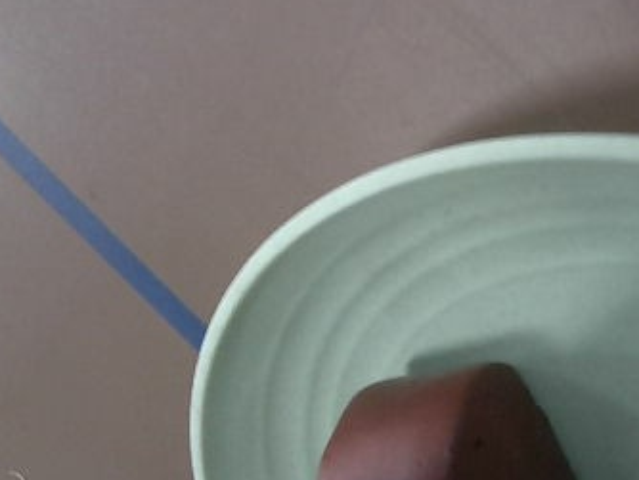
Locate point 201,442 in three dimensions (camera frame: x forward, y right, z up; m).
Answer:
(0.193, -0.025, -0.044)

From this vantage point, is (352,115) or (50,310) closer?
(352,115)

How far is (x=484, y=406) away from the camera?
15.1 cm

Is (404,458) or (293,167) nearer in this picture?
(404,458)

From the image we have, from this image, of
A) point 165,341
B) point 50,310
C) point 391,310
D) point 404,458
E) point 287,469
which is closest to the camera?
point 404,458

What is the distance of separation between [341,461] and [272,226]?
0.055 meters

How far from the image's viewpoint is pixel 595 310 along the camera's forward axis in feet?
0.493

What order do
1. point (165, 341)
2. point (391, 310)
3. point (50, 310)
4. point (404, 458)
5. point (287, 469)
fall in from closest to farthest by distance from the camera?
point (404, 458), point (391, 310), point (287, 469), point (165, 341), point (50, 310)

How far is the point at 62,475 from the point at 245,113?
0.164 m

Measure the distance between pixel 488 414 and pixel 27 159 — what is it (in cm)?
13.5

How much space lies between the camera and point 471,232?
0.154 meters

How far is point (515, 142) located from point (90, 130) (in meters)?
0.120

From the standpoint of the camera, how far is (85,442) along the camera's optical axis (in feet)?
0.898

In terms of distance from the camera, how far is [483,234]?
15.3 cm

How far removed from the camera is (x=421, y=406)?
0.153 metres

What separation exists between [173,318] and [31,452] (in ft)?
0.344

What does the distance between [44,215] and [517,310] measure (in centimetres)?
13.0

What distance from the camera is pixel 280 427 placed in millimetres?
199

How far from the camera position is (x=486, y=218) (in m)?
0.150

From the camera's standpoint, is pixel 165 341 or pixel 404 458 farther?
pixel 165 341

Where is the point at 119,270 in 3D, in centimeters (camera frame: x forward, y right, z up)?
(22.6, -4.9, -0.8)

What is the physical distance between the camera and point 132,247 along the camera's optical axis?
0.719 ft

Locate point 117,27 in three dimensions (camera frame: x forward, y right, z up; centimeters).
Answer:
(19.0, -4.1, 4.4)
